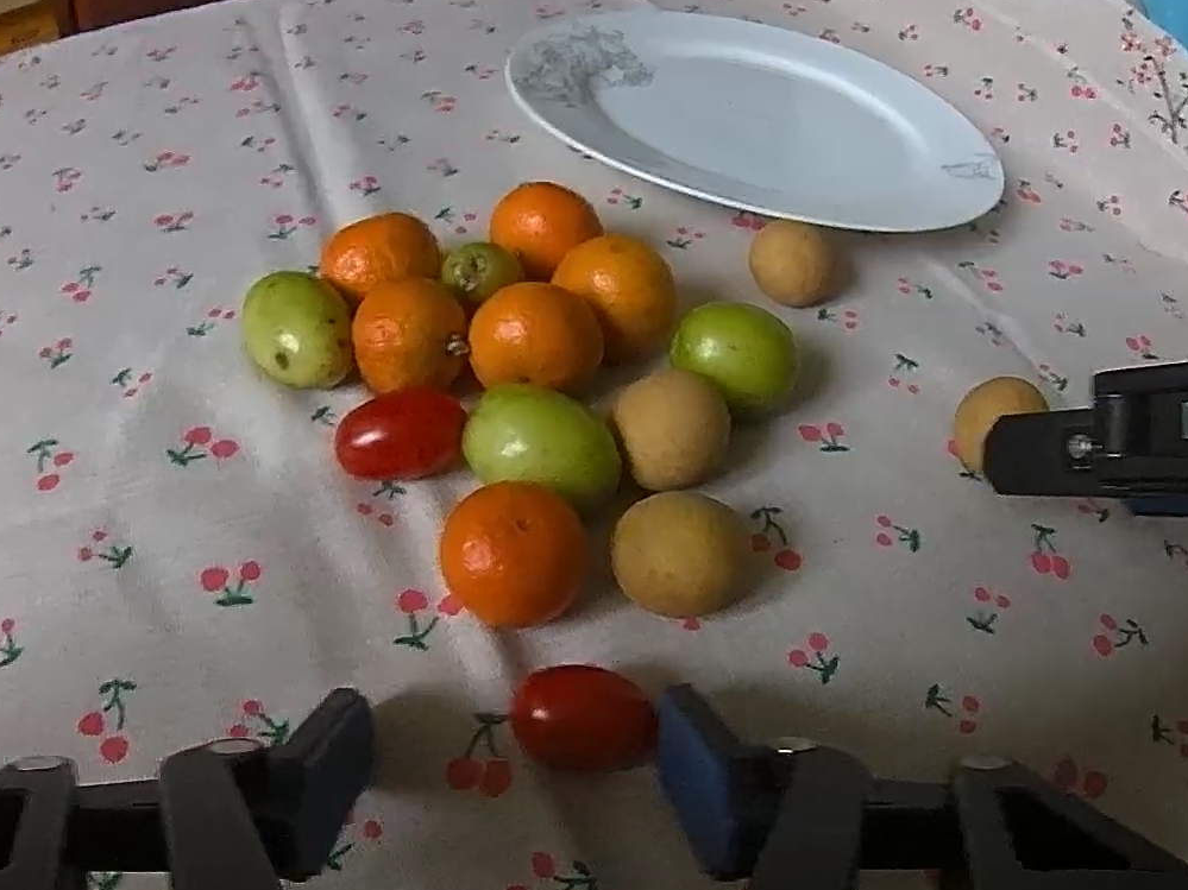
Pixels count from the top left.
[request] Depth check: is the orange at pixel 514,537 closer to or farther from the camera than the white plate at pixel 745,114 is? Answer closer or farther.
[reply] Closer
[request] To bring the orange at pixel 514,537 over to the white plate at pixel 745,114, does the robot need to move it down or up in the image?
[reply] Up
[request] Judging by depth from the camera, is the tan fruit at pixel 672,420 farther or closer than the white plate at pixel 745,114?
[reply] Closer
